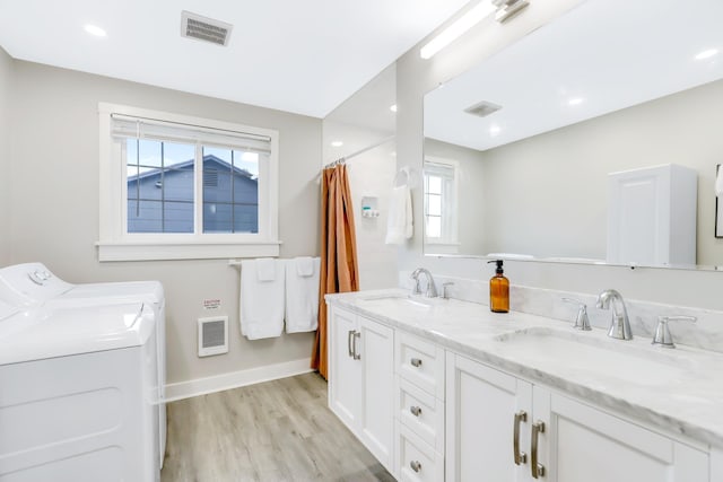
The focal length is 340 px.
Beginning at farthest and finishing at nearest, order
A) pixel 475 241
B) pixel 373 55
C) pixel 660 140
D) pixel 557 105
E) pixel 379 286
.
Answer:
pixel 379 286 → pixel 373 55 → pixel 475 241 → pixel 557 105 → pixel 660 140

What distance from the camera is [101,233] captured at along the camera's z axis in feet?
7.73

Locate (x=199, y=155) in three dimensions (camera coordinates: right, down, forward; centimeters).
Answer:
(-132, -70, 276)

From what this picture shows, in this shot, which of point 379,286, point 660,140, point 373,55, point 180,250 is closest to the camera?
point 660,140

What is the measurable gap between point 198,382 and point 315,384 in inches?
36.5

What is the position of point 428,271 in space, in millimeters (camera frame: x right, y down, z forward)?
(382, 173, 1918)

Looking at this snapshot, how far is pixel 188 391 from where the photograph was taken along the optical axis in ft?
8.62

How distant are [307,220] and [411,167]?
1.38 metres

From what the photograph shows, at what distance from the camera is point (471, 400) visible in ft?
3.37

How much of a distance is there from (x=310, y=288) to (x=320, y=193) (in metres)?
0.90

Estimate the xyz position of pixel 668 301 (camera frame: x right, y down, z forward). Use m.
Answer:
(0.95, 0.19, 1.05)

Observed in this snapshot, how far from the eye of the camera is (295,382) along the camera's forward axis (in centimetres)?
289

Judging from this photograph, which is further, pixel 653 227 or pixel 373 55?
pixel 373 55

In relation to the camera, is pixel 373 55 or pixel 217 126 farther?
pixel 217 126

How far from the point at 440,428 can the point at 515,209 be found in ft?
3.20

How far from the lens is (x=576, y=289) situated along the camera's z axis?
1283 millimetres

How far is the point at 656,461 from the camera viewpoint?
2.09 feet

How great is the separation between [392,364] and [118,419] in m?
0.98

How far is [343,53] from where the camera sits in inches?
83.0

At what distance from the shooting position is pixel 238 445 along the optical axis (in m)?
2.00

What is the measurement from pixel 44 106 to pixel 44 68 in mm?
250

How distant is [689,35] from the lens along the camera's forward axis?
1.00 metres

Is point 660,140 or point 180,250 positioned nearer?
point 660,140
